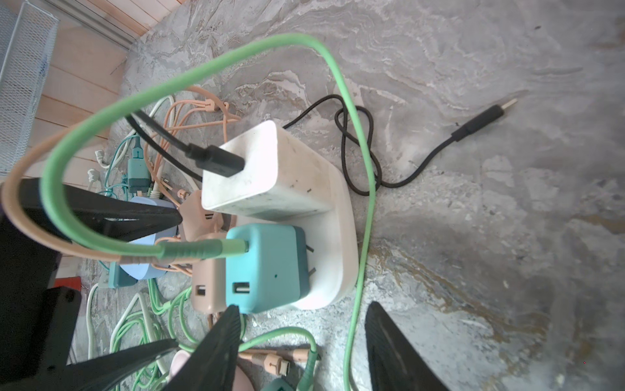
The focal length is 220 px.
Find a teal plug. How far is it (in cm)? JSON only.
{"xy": [268, 282], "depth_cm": 10.3}
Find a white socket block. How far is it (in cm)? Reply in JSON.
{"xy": [281, 186], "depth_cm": 9.1}
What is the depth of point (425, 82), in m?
0.143
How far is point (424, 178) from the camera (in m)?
0.135
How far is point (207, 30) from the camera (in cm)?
33.7
